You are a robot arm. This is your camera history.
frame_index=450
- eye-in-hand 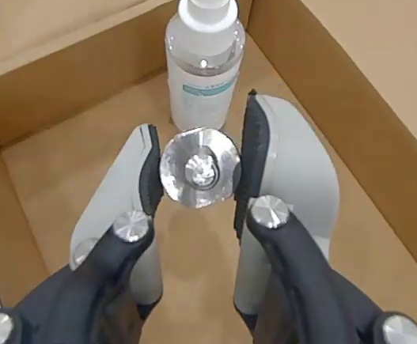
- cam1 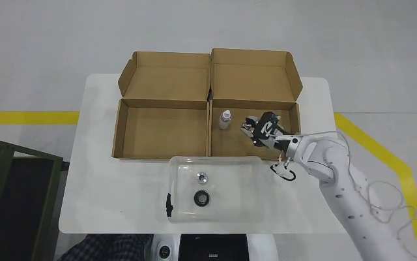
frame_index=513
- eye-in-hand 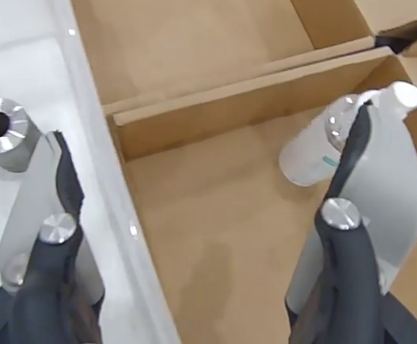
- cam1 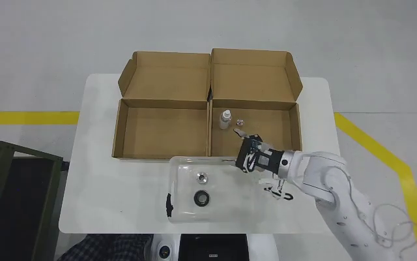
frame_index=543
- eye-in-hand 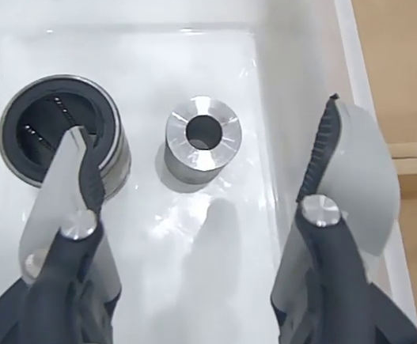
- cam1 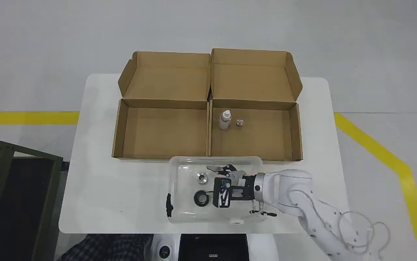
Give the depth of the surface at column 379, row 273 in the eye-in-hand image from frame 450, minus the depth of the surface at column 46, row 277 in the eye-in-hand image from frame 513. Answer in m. 0.169 m
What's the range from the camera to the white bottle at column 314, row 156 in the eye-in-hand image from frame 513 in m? 0.248 m
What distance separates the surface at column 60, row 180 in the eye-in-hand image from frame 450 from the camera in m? 0.256 m
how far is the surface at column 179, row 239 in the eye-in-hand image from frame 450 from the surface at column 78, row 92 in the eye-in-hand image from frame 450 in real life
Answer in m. 0.119 m
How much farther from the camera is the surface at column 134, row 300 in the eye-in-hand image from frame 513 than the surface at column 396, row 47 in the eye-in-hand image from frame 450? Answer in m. 0.040 m
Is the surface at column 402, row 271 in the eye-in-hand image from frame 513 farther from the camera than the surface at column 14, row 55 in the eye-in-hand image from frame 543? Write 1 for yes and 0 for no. 1
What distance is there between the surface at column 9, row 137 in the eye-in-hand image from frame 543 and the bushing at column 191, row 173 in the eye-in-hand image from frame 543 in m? 0.085 m
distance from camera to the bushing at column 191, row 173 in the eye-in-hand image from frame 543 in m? 0.198 m
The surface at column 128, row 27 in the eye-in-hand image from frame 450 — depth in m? 0.223 m
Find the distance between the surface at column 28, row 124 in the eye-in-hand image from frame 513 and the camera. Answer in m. 0.244 m
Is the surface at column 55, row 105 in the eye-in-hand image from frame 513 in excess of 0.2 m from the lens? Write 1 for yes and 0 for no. 1
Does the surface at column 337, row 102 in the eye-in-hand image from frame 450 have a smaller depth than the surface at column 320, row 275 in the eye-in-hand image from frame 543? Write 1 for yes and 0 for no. 0
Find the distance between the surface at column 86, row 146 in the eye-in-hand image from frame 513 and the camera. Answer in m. 0.294 m
